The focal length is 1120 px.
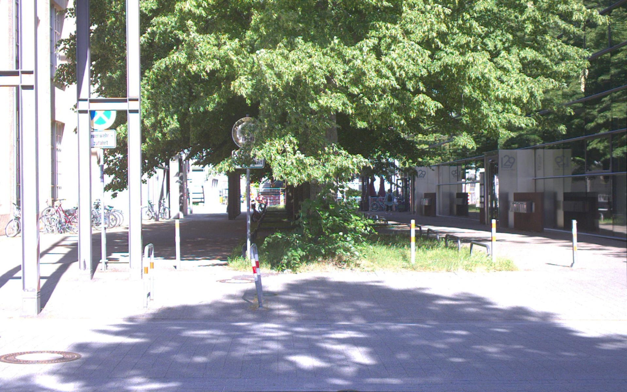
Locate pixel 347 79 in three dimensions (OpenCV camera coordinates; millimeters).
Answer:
(580, -1772, 17801)

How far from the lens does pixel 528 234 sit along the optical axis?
1301 inches

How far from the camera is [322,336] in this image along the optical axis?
41.6ft

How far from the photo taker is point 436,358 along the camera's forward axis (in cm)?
1088

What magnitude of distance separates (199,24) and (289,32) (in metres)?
1.54

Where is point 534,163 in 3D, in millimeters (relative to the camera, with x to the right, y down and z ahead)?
(7635, -987, 38337)

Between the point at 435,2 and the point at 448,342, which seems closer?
the point at 448,342

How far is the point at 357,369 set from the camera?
10.1 metres

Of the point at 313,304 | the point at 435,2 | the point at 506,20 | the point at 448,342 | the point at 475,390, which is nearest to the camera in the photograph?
the point at 475,390

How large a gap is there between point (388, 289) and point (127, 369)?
8369 mm

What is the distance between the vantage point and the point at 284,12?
59.2 feet

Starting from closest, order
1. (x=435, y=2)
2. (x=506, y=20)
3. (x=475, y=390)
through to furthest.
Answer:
1. (x=475, y=390)
2. (x=435, y=2)
3. (x=506, y=20)

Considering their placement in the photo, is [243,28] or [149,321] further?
[243,28]

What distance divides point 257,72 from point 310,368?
10137mm

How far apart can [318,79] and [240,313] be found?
14.0 feet

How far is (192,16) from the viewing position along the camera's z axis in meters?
19.3

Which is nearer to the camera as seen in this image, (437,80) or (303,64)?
(303,64)

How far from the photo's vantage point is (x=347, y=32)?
18421 millimetres

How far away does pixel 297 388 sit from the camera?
917cm

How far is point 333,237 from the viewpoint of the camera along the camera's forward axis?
2133 cm

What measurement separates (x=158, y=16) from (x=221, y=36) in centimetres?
222

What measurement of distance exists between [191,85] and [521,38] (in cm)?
719

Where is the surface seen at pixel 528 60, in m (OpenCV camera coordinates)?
(4.48, -2.70, 23.09)
